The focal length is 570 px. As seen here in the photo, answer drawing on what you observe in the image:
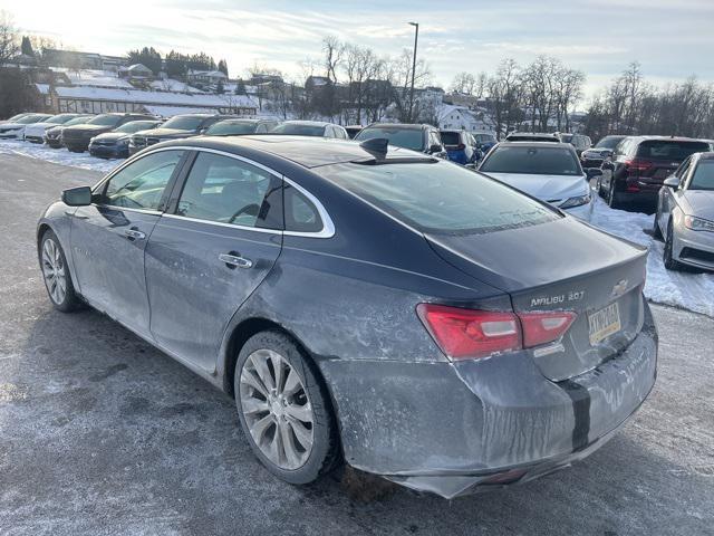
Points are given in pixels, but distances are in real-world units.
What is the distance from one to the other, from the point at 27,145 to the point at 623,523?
3076cm

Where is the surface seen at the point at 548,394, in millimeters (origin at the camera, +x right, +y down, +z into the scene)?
(733, 485, 2164)

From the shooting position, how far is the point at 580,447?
7.58 feet

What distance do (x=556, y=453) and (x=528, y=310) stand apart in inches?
23.2

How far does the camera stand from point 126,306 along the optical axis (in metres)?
3.78

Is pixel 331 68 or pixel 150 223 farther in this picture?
pixel 331 68

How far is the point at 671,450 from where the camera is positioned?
313cm

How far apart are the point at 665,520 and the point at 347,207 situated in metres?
2.04

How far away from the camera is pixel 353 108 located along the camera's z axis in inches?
2876

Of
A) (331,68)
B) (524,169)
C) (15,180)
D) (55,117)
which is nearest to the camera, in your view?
(524,169)

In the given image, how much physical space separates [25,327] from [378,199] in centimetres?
340

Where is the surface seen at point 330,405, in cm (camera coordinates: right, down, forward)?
(-12, 61, 251)

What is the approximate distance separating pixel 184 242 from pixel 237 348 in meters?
0.70

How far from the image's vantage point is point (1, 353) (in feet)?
13.4

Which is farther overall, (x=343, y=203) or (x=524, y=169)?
(x=524, y=169)

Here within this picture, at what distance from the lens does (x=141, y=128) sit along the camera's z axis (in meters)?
22.7

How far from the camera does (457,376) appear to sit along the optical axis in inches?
82.4

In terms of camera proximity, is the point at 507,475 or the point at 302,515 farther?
the point at 302,515

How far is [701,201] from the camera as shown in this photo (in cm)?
695

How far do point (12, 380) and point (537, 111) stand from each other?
80.8 metres

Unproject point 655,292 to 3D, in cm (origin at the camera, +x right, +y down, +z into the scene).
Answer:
(320, 26, 607)

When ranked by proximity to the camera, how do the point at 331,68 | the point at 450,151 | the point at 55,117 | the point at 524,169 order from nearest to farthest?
1. the point at 524,169
2. the point at 450,151
3. the point at 55,117
4. the point at 331,68

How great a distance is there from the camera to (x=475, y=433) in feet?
6.88
